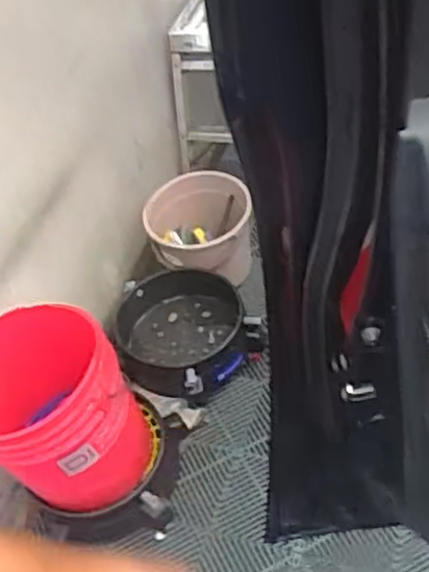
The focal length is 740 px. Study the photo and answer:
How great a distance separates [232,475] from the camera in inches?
65.28

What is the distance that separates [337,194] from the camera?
0.580 m

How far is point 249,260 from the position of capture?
6.177 feet

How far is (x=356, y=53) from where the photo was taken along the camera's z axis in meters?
0.441

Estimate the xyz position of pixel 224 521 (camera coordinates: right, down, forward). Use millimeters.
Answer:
(21, 511, 1591)

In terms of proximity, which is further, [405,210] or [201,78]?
[201,78]

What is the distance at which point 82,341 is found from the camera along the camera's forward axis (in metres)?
1.340

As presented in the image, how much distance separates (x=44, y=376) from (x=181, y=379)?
404mm

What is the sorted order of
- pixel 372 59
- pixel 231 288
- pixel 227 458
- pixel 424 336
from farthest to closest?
pixel 231 288 > pixel 227 458 > pixel 424 336 > pixel 372 59

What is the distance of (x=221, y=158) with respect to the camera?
217.4 cm

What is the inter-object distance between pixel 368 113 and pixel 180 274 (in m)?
1.411

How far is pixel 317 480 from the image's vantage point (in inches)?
37.05

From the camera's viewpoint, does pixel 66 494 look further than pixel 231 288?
No

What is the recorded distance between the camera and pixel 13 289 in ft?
4.950

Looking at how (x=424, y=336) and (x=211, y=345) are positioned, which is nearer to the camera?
(x=424, y=336)

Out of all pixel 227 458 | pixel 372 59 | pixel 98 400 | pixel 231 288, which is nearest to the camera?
pixel 372 59

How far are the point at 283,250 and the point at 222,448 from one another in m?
1.130

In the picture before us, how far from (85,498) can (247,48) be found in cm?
114.7

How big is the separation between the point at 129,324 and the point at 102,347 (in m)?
0.541

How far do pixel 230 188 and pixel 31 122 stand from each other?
1.893 feet

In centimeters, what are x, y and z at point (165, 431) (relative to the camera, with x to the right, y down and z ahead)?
(-10.5, 30.9, 157.4)

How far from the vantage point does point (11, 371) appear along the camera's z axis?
1339 mm

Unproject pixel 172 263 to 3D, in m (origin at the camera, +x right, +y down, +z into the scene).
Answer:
(-0.105, -0.056, 1.894)
